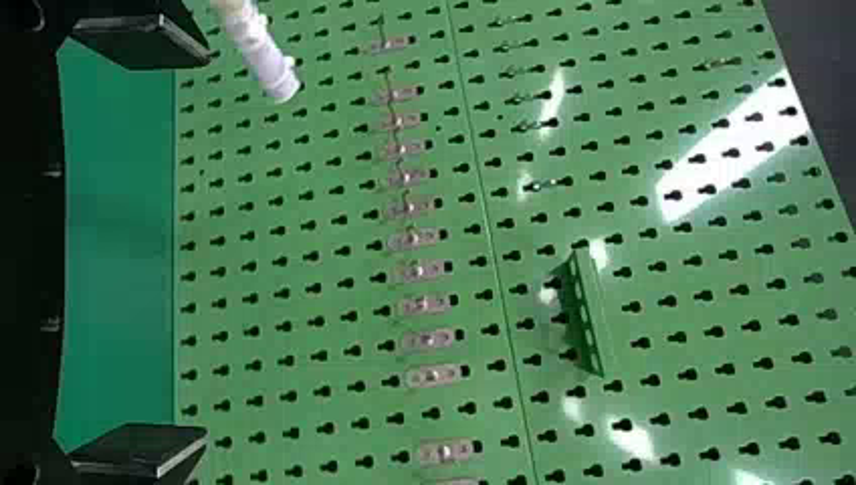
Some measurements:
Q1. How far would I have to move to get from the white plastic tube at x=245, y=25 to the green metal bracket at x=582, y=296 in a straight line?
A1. 0.475 m

